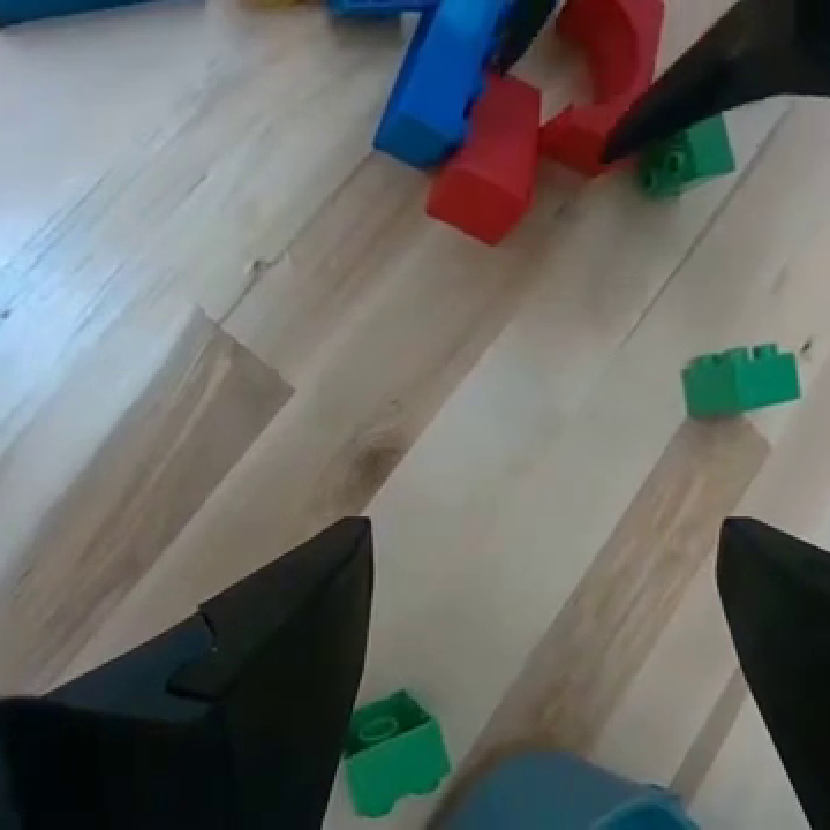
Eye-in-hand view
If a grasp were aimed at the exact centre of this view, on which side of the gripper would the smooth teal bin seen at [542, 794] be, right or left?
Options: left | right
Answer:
right
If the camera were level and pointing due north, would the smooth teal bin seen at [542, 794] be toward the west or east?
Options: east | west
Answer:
east
